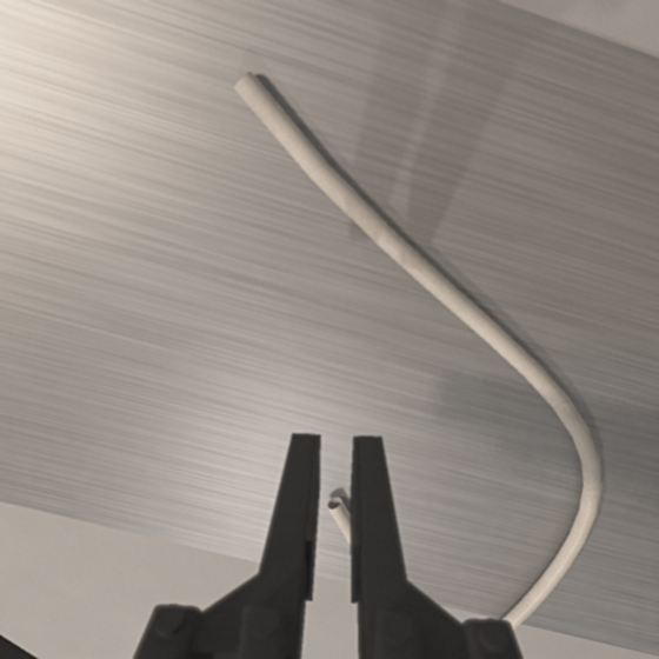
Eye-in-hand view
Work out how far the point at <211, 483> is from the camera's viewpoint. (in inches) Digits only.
7.8
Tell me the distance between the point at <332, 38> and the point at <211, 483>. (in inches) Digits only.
6.6
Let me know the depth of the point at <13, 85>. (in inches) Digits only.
5.3
